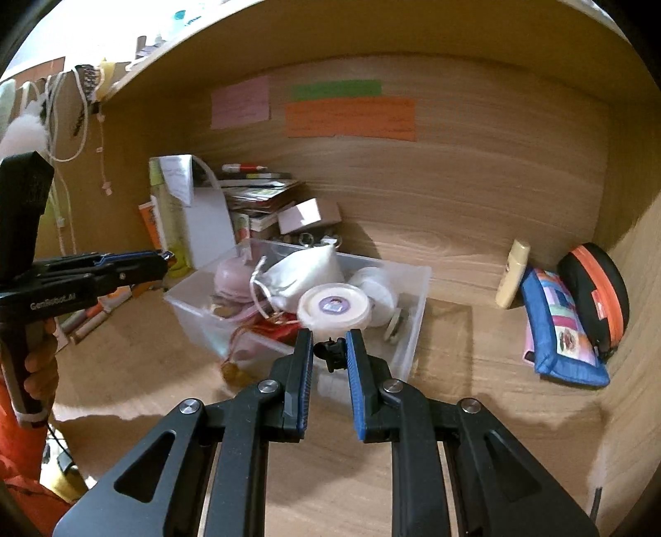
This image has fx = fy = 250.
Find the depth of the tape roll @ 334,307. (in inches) Approximately 9.2 inches.
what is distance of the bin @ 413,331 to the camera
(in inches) I'd estimate 7.5 inches.
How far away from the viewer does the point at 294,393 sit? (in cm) Maybe 7.2 centimeters.
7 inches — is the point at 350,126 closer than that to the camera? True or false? false
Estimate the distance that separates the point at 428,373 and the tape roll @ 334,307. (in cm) I get 12.5 centimeters.
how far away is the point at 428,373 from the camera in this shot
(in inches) 9.4 inches or so.
